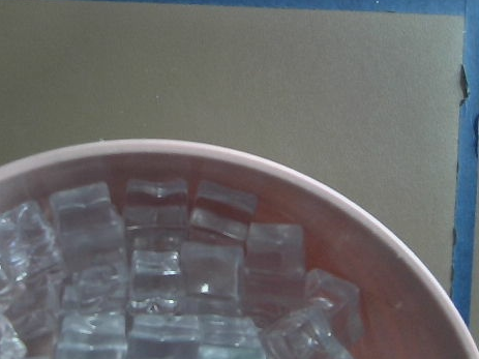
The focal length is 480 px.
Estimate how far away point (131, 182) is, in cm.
17.7
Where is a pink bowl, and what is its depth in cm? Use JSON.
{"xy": [417, 341], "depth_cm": 15.3}
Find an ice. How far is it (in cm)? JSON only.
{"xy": [90, 352], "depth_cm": 16.6}
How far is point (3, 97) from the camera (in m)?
0.22
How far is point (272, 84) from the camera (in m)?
0.22
